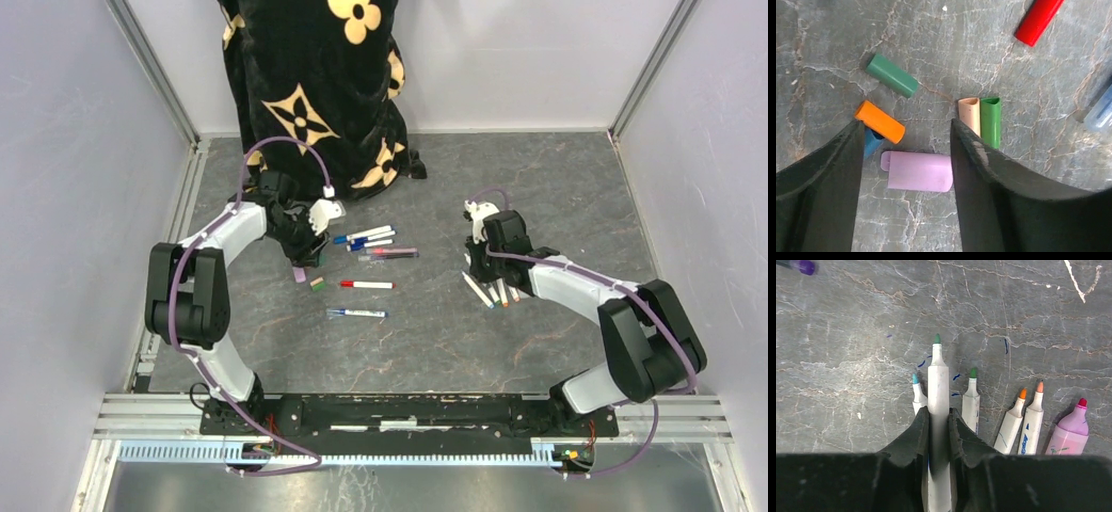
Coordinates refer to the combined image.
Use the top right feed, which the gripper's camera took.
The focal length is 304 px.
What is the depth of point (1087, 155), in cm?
20.2
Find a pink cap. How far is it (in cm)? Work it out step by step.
Location: (919, 171)
Edges: (915, 190), (918, 152)
Apparent size = √((918 - 915)² + (190 - 152)²) = 38 px
Real size ≈ 2.3 cm
Depth = focal length · real size / apparent size = 304 · 2.3 / 38 = 18.4 cm
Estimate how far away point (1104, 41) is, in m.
0.18
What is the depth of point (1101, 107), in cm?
18.5
